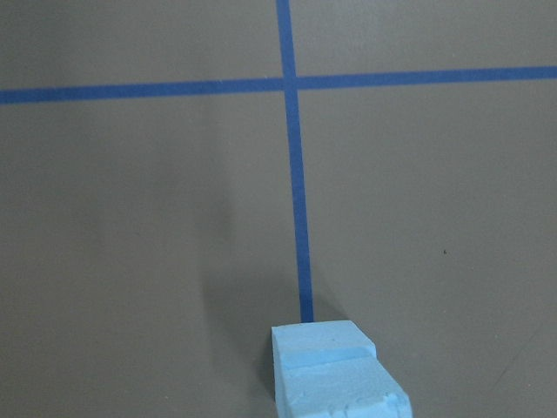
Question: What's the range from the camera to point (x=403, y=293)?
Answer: 31.1 centimetres

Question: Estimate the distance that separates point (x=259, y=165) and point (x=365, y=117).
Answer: 8.9 centimetres

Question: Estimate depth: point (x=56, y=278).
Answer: 29.0 centimetres

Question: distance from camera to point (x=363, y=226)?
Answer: 30.8 centimetres

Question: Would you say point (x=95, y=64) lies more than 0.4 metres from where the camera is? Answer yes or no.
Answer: No

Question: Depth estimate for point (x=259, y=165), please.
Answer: 30.1 centimetres

